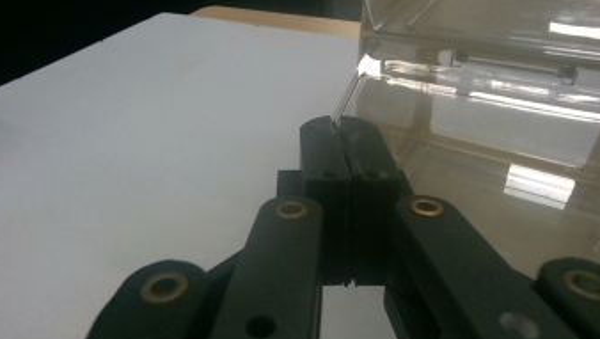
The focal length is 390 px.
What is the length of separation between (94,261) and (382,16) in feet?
0.766

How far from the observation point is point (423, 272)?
0.206 feet

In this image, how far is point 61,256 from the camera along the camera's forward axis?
0.265 meters

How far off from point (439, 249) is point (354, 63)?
39.6cm

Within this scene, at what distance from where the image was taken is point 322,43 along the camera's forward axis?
488 mm

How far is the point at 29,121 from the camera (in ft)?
1.352

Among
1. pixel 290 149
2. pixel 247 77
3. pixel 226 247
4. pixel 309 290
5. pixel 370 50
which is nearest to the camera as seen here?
pixel 309 290

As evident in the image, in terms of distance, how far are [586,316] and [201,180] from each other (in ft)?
0.930

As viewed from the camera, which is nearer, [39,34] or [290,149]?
[290,149]

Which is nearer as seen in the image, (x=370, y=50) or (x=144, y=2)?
(x=370, y=50)

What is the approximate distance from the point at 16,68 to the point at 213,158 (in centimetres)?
101.1

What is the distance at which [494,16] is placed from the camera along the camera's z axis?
7.08 inches

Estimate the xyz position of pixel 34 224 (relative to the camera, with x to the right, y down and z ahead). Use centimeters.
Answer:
(-19.7, 4.1, 29.2)

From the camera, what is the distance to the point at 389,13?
0.613 feet

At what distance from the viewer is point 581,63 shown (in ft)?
0.469

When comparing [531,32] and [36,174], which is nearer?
[531,32]

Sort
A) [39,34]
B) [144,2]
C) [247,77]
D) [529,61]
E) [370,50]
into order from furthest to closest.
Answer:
[144,2] → [39,34] → [247,77] → [370,50] → [529,61]

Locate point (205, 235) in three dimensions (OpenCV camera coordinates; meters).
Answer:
(-0.064, 0.044, 0.266)

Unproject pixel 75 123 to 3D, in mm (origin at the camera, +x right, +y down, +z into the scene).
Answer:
(-231, -48, 399)

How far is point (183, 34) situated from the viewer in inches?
22.24

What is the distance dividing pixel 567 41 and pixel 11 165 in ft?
1.390

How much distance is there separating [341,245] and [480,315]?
3.9 cm

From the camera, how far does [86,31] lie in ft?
3.827
